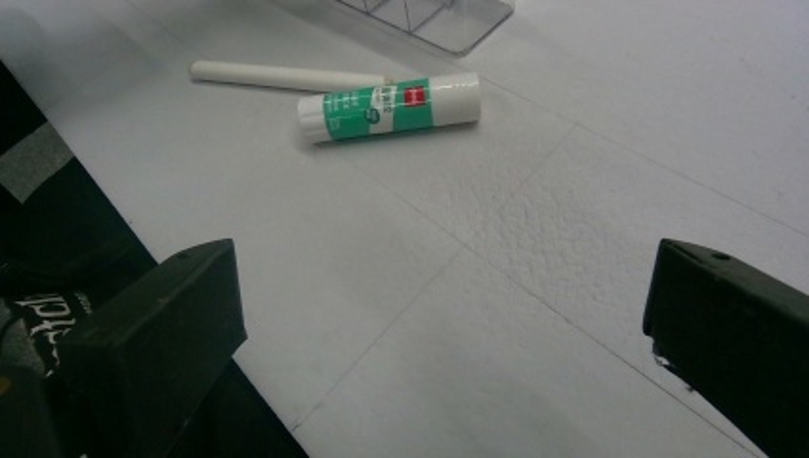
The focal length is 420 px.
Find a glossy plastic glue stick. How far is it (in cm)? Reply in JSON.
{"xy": [430, 102], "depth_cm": 21.1}
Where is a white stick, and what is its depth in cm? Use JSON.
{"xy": [273, 77], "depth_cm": 26.1}
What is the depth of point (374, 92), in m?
0.215
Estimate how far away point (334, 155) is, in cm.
23.3
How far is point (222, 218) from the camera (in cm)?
22.4
